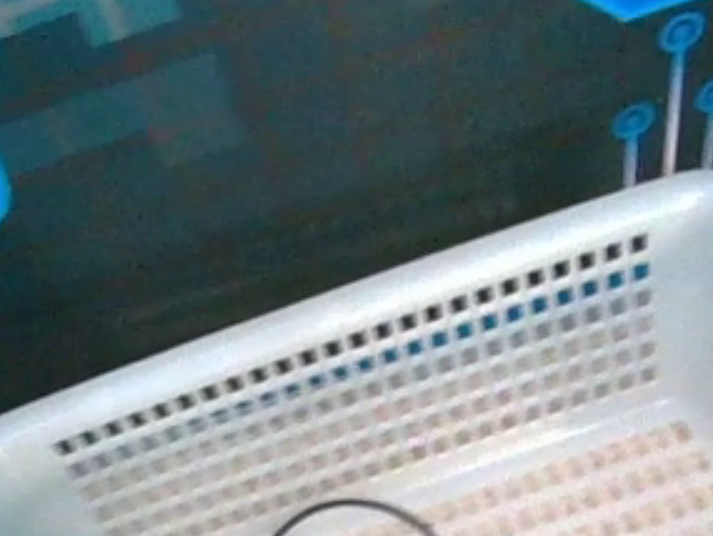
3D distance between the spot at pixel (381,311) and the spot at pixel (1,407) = 8.3 inches
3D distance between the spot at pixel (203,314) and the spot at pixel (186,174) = 3.4 inches
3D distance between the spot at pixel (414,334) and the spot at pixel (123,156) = 5.3 inches
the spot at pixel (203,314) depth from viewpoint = 18.2 inches
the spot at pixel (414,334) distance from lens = 15.6 inches
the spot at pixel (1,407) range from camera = 18.4 inches
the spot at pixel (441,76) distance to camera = 15.9 inches
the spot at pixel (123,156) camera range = 15.3 inches
